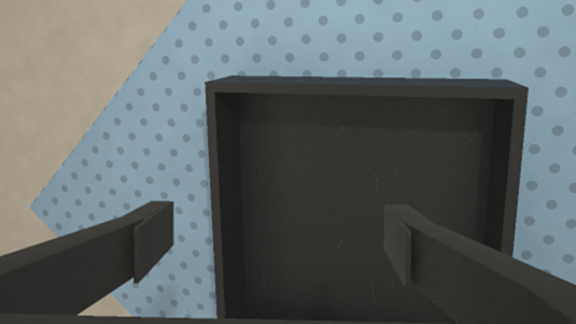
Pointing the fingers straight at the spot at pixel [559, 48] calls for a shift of 7 in to the right and 3 in up.
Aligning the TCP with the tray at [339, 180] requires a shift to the right.
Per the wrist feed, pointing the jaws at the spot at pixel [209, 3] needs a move up.
